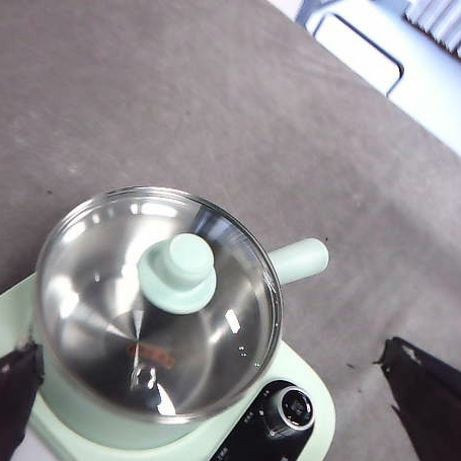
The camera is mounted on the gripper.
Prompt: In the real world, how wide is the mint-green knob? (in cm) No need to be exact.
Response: About 4 centimetres across.

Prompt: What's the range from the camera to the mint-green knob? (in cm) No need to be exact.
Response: Estimated at 26 centimetres.

